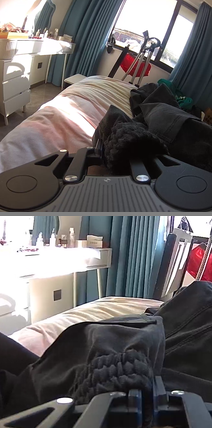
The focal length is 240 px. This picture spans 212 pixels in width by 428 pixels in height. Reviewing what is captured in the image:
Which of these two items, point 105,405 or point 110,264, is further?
point 110,264

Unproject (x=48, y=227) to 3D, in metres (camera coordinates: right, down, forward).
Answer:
(-0.483, -0.756, 1.819)

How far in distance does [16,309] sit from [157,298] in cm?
81.1

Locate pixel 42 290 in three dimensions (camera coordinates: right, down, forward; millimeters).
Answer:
(-548, -268, 2004)

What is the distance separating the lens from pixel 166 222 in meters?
1.79

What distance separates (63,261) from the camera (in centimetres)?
158.5

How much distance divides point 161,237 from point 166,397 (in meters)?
1.89

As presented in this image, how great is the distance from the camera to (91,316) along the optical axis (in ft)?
2.15

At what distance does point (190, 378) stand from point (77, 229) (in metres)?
2.06

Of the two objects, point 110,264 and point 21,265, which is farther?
point 110,264

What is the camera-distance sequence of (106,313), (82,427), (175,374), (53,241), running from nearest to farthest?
1. (82,427)
2. (175,374)
3. (106,313)
4. (53,241)

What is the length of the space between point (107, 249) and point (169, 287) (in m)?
0.89

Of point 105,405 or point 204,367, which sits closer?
point 105,405

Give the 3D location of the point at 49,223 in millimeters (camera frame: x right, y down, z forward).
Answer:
(-480, -788, 1806)

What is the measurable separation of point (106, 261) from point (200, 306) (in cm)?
160.7

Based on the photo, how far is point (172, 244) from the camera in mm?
1042

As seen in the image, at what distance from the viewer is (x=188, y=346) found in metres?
0.40

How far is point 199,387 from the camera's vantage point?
13.67 inches

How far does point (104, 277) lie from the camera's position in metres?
2.13

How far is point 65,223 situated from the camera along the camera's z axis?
1.99 metres

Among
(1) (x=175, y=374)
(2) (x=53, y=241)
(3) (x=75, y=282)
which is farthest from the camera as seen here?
(3) (x=75, y=282)

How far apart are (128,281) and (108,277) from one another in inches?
7.61

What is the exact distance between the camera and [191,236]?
4.057ft
